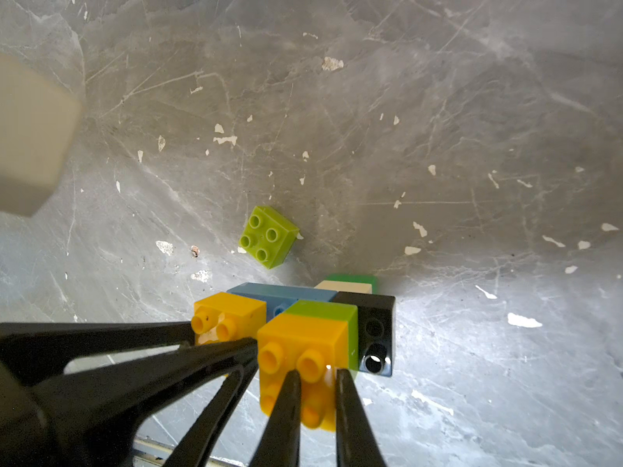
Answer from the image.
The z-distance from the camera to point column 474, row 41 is 14.1 cm.
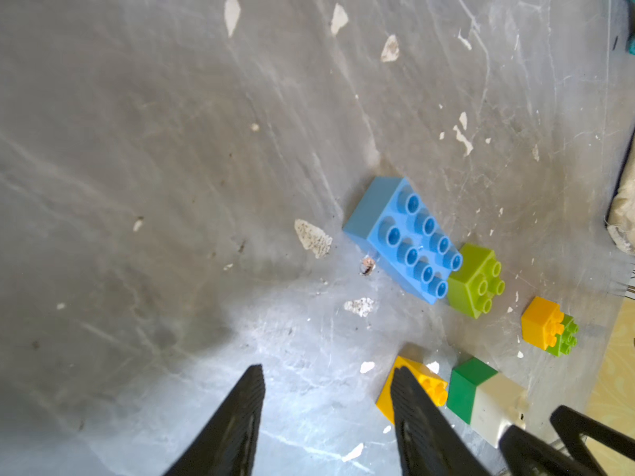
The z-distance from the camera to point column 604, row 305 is 41.1 cm.
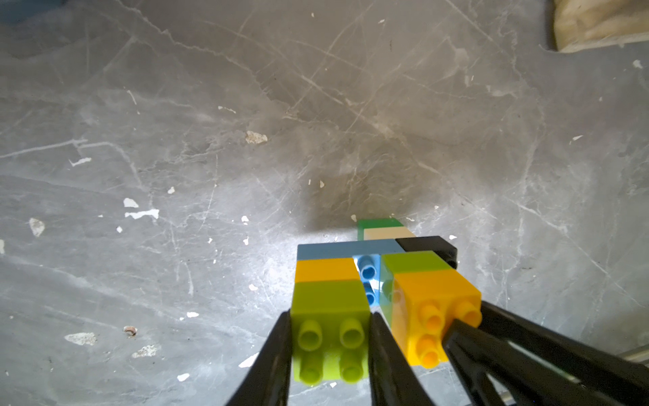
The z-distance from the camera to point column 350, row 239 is 18.8 cm.
